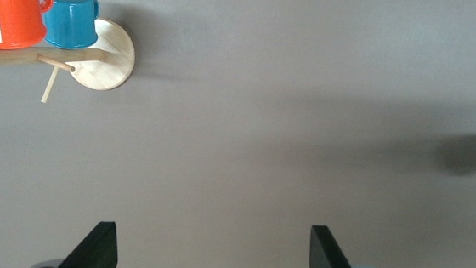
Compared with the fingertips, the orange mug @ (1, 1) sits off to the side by 21.6 cm left.
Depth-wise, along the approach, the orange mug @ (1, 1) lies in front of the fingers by 16.7 cm.
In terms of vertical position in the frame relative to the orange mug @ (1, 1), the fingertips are further down.
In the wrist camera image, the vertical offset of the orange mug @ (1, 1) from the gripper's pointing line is 16.3 cm up.
